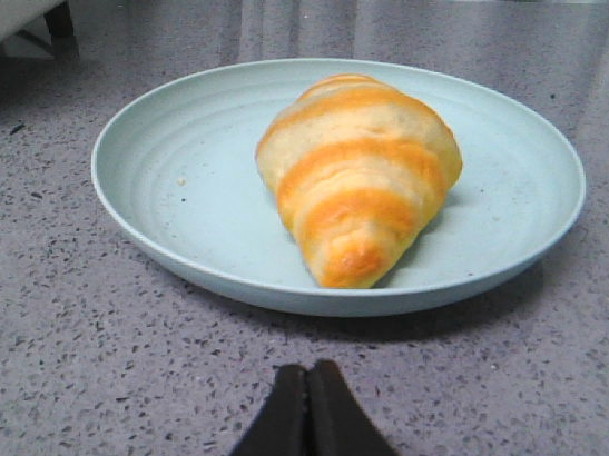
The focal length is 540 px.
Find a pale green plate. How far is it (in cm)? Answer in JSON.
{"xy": [168, 167], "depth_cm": 26.3}
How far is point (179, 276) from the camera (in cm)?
19.0
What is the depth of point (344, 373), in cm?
17.5
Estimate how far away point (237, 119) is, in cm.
30.3
